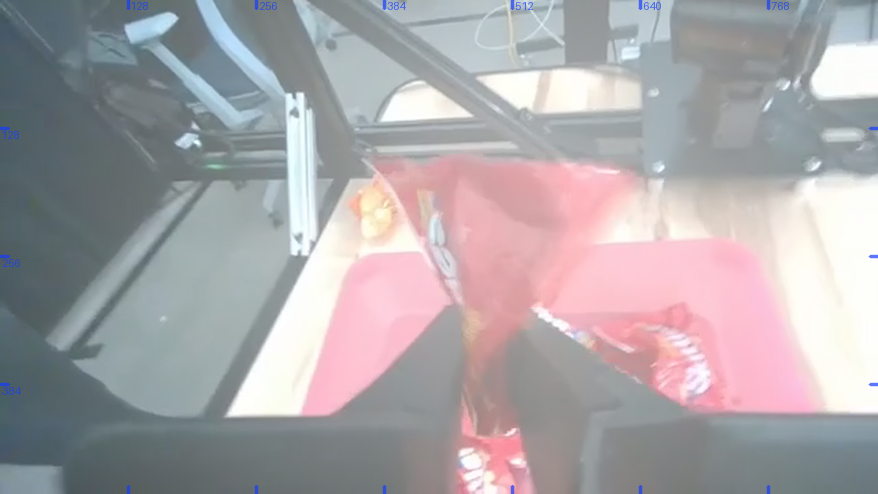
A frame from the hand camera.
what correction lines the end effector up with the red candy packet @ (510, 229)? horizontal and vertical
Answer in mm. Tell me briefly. 2 millimetres to the right and 27 millimetres up, roughly.
